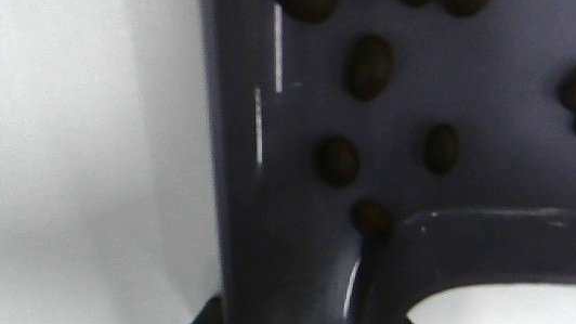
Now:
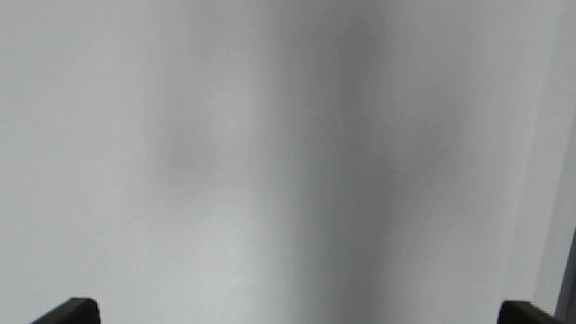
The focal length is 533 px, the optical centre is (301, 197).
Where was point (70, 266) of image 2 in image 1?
out of view
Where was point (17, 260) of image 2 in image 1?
out of view
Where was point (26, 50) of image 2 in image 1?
out of view
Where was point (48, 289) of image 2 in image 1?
out of view
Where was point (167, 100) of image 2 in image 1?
out of view
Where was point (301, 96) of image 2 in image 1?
out of view
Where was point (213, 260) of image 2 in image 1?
out of view
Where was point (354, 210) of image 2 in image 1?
out of view
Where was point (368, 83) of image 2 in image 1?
out of view
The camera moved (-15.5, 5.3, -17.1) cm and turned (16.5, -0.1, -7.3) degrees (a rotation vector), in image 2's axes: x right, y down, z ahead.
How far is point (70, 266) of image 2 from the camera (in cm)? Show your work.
In image 1: out of view, so can't triangulate
Estimated depth ≈ 28.4 cm
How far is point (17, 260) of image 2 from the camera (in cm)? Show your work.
In image 1: out of view, so can't triangulate
Estimated depth ≈ 28.2 cm
